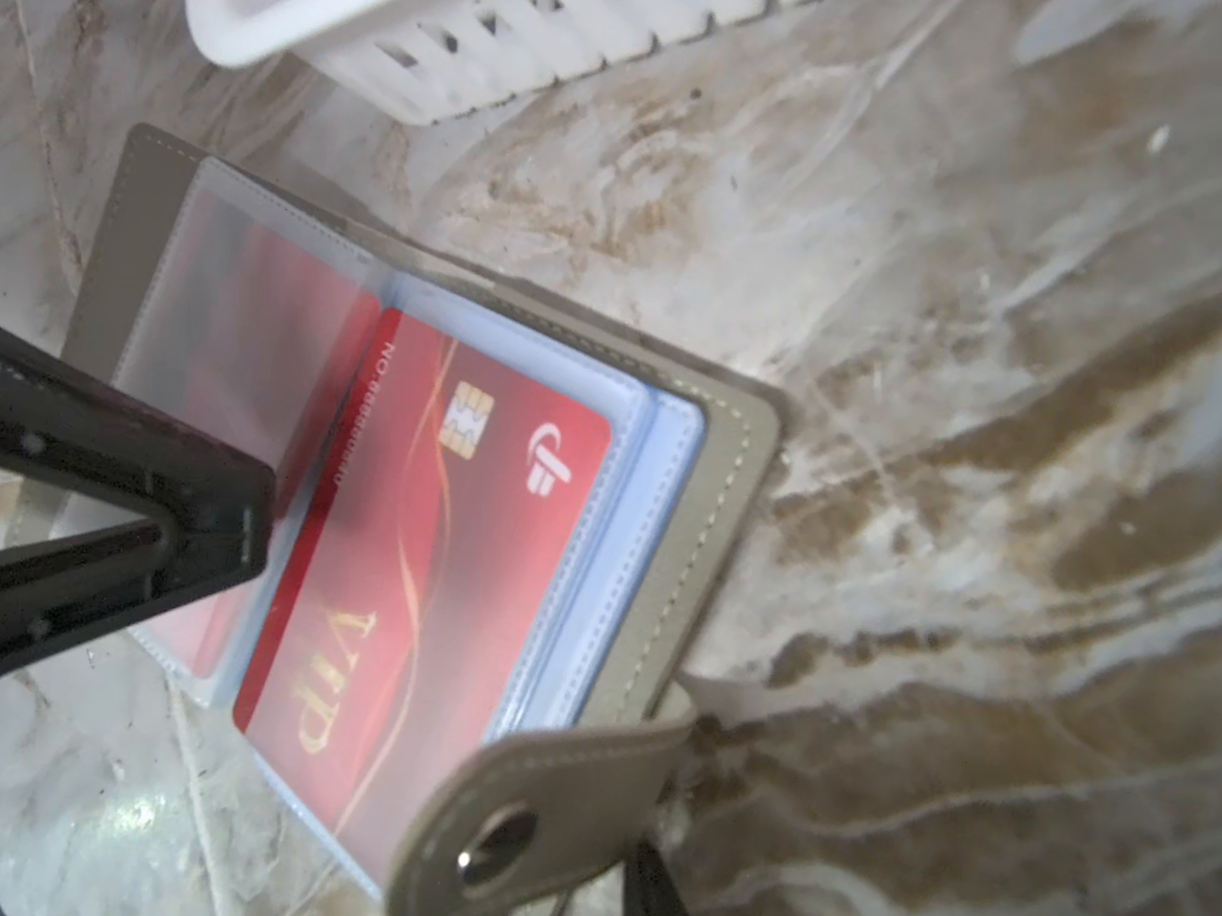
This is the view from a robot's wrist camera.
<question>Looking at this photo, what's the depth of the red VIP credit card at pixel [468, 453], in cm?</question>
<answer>12.0 cm</answer>
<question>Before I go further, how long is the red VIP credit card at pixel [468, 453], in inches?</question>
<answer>3.3 in</answer>
